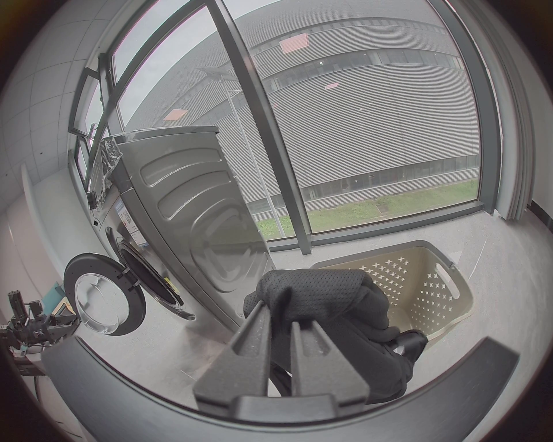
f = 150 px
From the viewpoint of this photo, point (326,249) is 95.0 centimetres away.
From the viewpoint of this photo, point (334,167) is 81.9 centimetres away.
From the viewpoint of this photo, point (251,256) is 55.6 centimetres away.
From the viewpoint of this photo, point (323,93) is 62.3 centimetres away.
From the viewpoint of this photo, point (228,127) is 79.3 centimetres away.
From the viewpoint of this photo, point (371,104) is 58.6 centimetres away.
